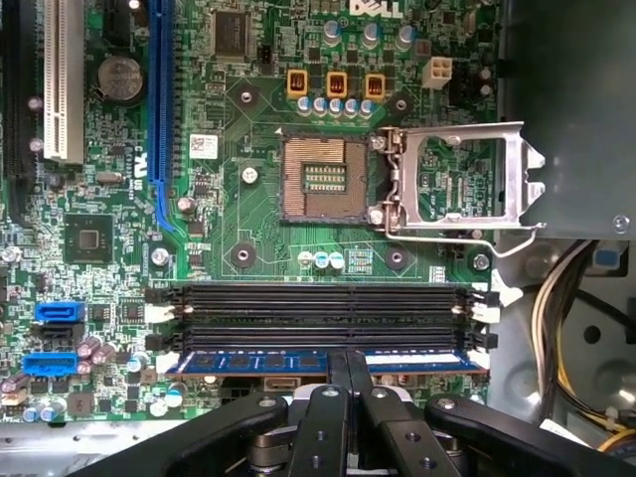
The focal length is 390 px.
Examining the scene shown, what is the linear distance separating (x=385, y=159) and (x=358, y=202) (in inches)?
0.98

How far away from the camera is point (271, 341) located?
0.612 feet

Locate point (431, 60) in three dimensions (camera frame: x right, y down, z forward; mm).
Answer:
(52, -85, 181)

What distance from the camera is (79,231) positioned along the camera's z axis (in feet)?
0.597

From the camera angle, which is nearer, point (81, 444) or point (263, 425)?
point (263, 425)

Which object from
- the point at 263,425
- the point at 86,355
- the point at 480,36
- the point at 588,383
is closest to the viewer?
the point at 263,425

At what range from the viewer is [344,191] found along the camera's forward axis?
0.626ft

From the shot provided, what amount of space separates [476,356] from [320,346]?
7.3 centimetres

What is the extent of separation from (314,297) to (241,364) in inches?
1.76

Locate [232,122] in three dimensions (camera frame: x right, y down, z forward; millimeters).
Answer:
(-41, -57, 187)

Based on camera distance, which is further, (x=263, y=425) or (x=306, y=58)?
(x=306, y=58)

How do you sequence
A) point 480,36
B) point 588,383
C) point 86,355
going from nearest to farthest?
point 86,355 < point 480,36 < point 588,383

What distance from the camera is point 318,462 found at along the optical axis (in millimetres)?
77

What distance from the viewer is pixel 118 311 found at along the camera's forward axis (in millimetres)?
186

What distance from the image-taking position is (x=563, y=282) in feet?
0.640

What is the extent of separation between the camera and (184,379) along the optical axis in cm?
18.8

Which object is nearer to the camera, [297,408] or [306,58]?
[297,408]

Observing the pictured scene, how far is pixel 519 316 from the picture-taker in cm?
21.0

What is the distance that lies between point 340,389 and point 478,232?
10.9 centimetres

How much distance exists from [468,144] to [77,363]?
21.5cm

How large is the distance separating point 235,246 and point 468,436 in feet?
0.422

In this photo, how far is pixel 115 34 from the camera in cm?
17.7

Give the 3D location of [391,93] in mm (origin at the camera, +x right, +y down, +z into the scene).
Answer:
(35, -73, 191)
